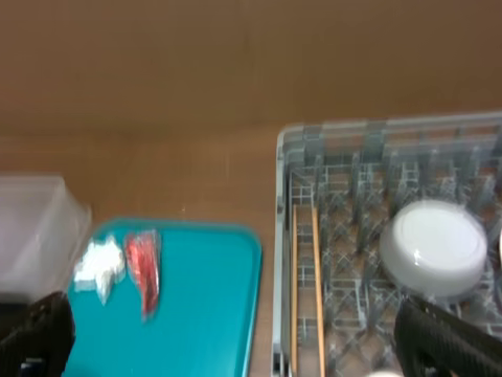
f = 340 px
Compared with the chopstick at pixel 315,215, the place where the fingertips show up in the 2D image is lower.
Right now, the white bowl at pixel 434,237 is 0.375 m from the gripper tips.
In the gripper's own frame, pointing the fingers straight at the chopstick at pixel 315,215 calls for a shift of 0.124 m right and 0.183 m down.
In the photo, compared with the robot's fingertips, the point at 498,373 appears lower.
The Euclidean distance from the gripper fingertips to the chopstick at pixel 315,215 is 0.443 m.
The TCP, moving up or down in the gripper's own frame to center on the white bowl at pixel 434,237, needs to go 0.142 m down.
